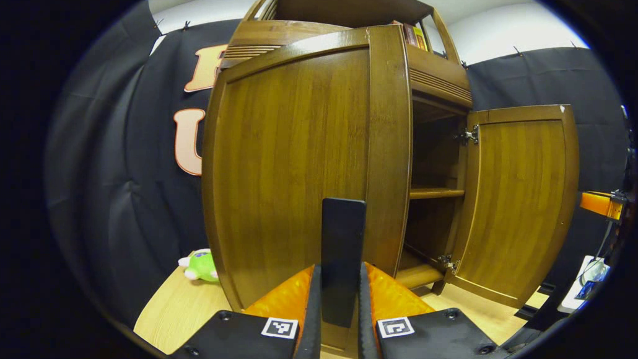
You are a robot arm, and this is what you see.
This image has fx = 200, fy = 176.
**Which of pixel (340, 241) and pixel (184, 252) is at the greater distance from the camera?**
Pixel (184, 252) lies farther out.

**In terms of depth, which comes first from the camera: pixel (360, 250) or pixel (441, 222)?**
Pixel (360, 250) is nearer the lens.

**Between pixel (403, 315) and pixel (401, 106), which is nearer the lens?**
Pixel (403, 315) is closer to the camera.

